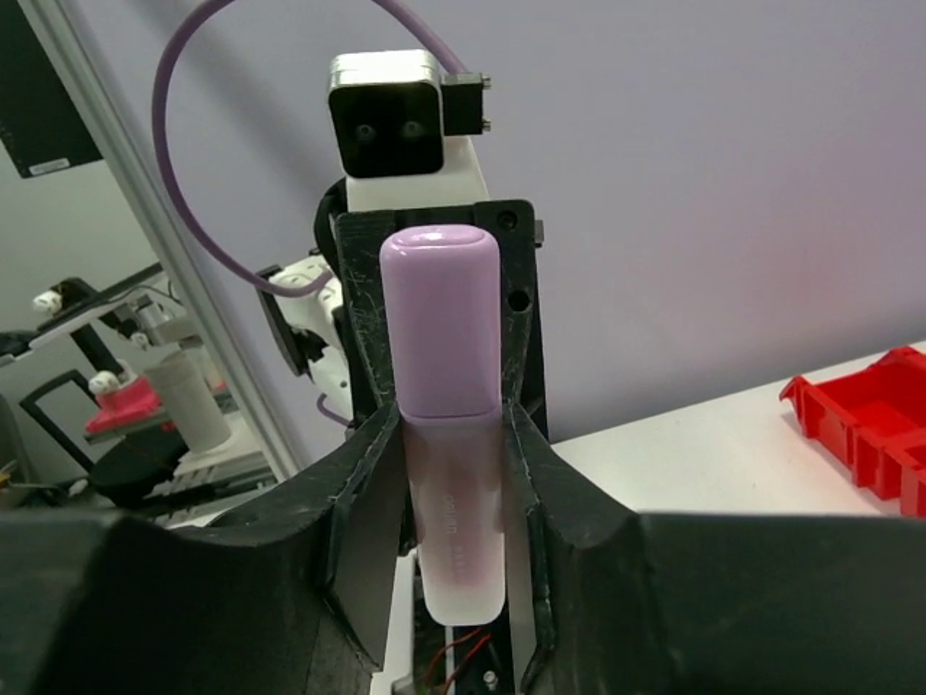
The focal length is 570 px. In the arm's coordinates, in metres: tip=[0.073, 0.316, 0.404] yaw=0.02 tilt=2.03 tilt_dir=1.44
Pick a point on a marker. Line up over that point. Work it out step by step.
Marker: pixel (449, 419)
Spot straight below the gripper: below the image
Gap right in the image ≈ 0.002 m
Gap up in the image ≈ -0.017 m (measured parallel to the ground, though from here the point appears above the landing spot)
Image right, in the arm's axes = (cos(yaw), sin(yaw)) = (cos(0.02), sin(0.02)) = (1.000, 0.020)
Image up, in the arm's axes = (-sin(yaw), cos(yaw)) = (-0.020, 1.000)
Move = gap right × image right + gap up × image up = 0.002 × (1.000, 0.020) + (-0.017) × (-0.020, 1.000) = (0.002, -0.017) m
Target = tip + move = (0.073, 0.316) + (0.002, -0.017) = (0.075, 0.299) m
Distance to move = √(0.002² + (-0.017)²) = 0.017 m
Already lined up (within 0.02 m)? 0.017 < 0.02, so yes
